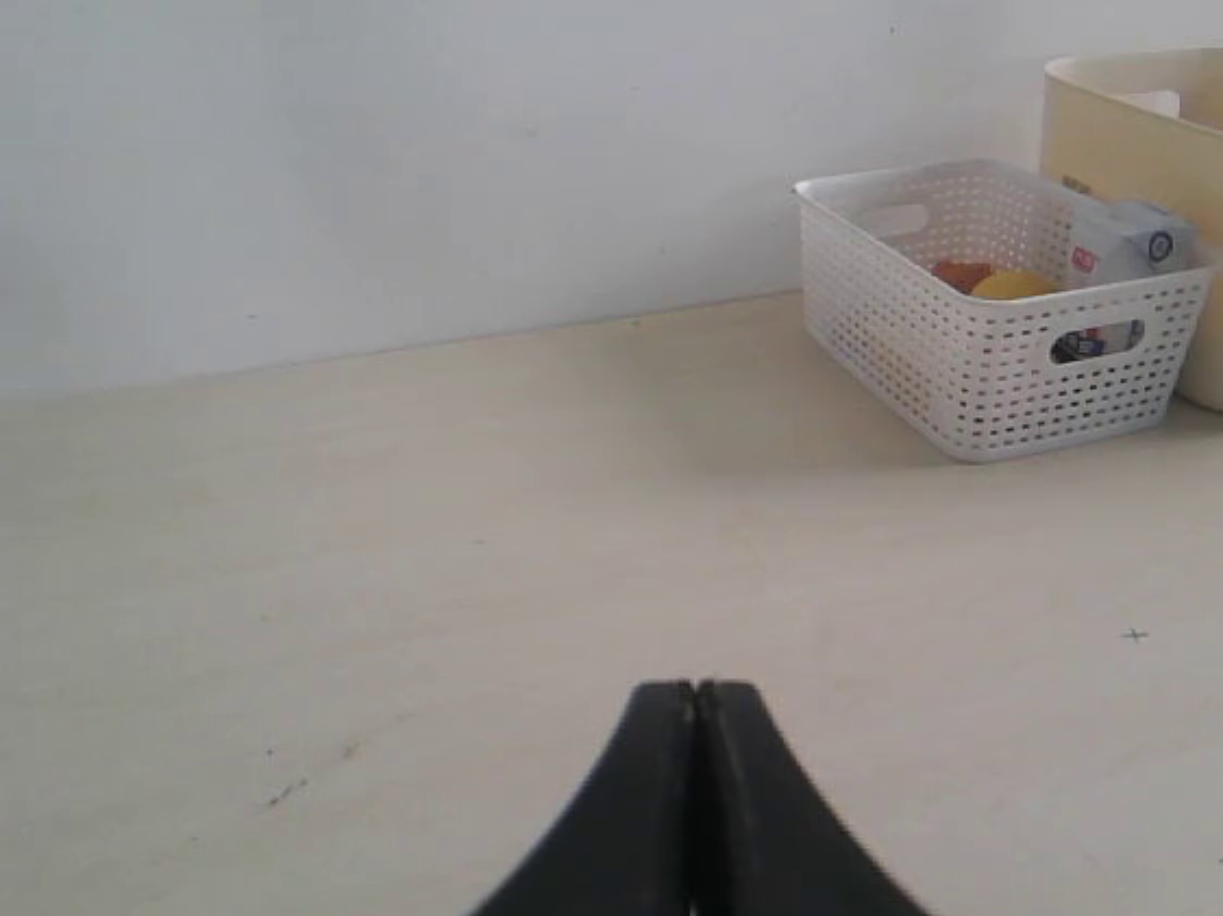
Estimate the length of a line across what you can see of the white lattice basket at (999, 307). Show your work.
True size ≈ 21.9 cm
Opposite edges: (803, 247), (1176, 380)
Size in the image = √((1176 − 803)² + (380 − 247)²) = 396 px
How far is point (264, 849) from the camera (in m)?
0.348
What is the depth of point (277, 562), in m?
0.483
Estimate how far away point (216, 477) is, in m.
0.547
